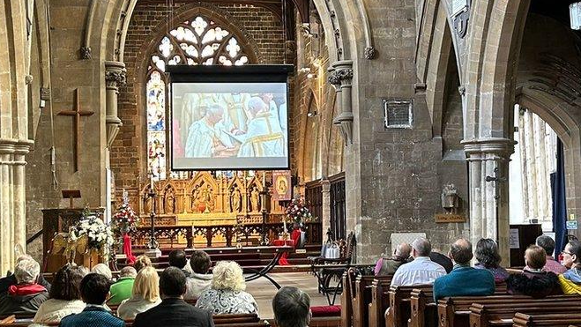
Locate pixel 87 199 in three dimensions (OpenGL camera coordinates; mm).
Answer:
(-3579, -637, -17493)

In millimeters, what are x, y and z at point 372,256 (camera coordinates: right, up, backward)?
(1486, -1693, -17979)

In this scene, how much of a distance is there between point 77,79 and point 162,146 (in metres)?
13.4

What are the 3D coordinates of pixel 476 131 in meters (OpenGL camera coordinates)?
(3.01, 0.51, -15.98)

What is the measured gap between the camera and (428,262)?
9.45 m

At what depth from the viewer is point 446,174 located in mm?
18209

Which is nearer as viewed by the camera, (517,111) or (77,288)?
(77,288)

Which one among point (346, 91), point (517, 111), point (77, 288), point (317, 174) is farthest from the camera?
point (317, 174)

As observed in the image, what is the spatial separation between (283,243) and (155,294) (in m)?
19.6

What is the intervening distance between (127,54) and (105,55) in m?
13.2

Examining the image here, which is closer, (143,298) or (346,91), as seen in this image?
(143,298)

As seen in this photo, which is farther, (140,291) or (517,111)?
(517,111)

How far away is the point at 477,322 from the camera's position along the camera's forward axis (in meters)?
6.55

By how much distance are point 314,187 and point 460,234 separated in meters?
11.7

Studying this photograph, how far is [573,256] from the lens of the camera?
7.98 meters

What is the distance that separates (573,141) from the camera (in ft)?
66.5

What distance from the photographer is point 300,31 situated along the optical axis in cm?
3056

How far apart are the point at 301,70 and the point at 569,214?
1230 centimetres

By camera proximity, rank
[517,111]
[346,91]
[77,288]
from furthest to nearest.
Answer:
[517,111] > [346,91] > [77,288]

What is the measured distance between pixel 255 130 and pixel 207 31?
10.9 metres

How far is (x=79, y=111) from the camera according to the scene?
1732 cm

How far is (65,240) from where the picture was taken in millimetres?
14059

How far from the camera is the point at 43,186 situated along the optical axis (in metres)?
17.4
